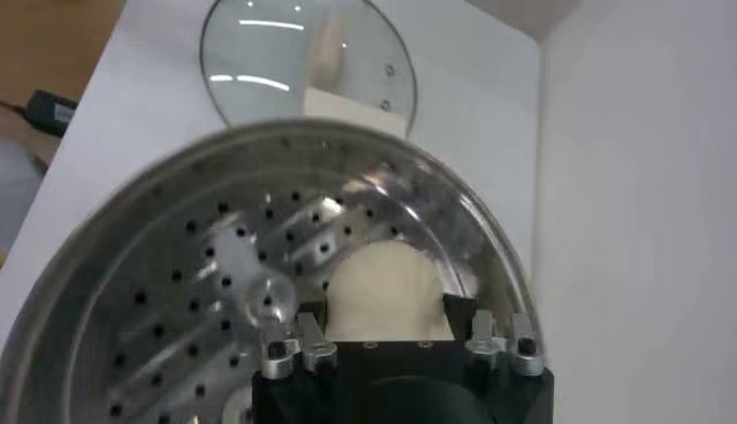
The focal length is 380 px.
(1) What depth would a depth sensor at the camera report for the spot at pixel (533, 95)? (Unit: millimetres) No need to be exact. Write numbers in words.
Solution: Six hundred forty-three millimetres.
(2) Along the viewing direction, how far away is the spot at pixel (69, 111)? (Unit: millimetres) No need to be exact. Write numbers in words.
Solution: One thousand twenty-two millimetres.
(3) Could you check if the spot at pixel (692, 370) is closer to the camera than 800 millimetres? Write 1 for yes and 0 for no.
Solution: 1
(4) Say whether the spot at pixel (638, 364) is located less than 300 millimetres from the camera that shot this. Write 1 for yes and 0 for no.
Solution: 0
